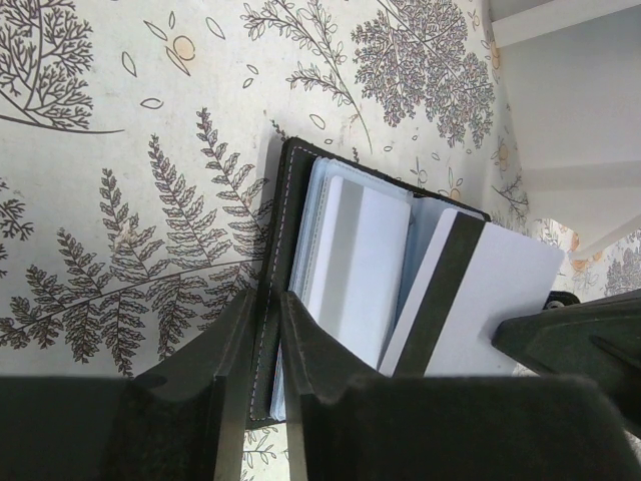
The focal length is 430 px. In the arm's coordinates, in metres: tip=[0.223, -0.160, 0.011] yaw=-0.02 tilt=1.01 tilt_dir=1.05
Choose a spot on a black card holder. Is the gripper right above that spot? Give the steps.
Black card holder: at (299, 152)
Where the gripper would land: (266, 298)
Gap right in the image ≈ 0.014 m
Gap up in the image ≈ 0.051 m
Image right, in the arm's axes = (cos(yaw), sin(yaw)) = (cos(-0.02), sin(-0.02)) = (1.000, -0.020)
Image up, in the arm's axes = (-sin(yaw), cos(yaw)) = (0.020, 1.000)
Move = gap right × image right + gap up × image up = 0.014 × (1.000, -0.020) + 0.051 × (0.020, 1.000) = (0.015, 0.051) m
New position = tip + move = (0.223, -0.160) + (0.015, 0.051) = (0.238, -0.109) m
Distance to move = √(0.015² + 0.051²) = 0.053 m
Lined up (within 0.02 m)? 0.053 ≥ 0.02, so no
